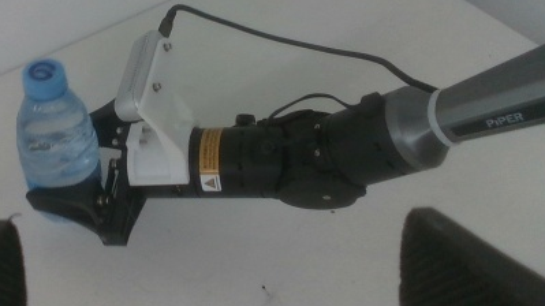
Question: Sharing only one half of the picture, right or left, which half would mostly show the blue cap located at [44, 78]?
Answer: left

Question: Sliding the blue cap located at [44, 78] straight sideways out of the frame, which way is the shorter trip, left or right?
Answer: left

